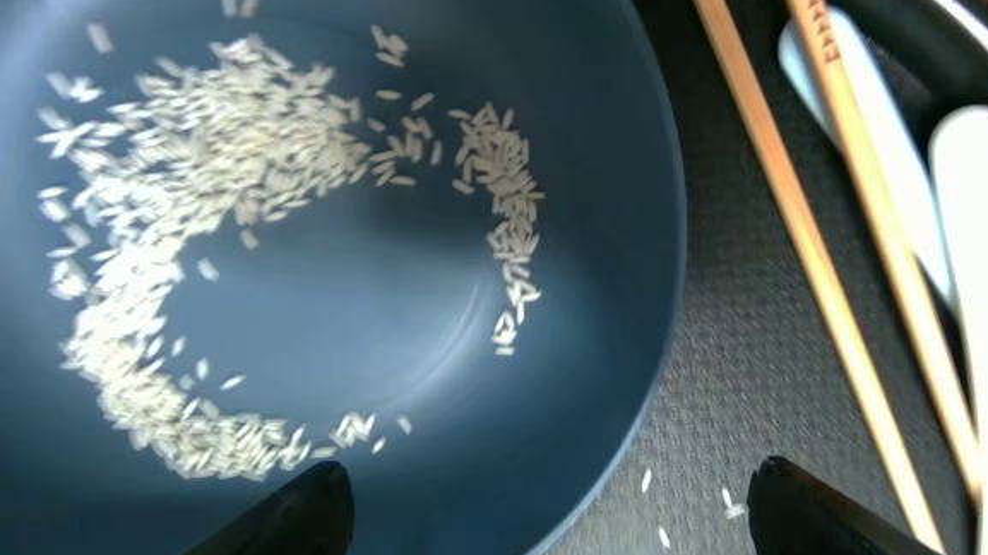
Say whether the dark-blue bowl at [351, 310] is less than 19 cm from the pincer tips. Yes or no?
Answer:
yes
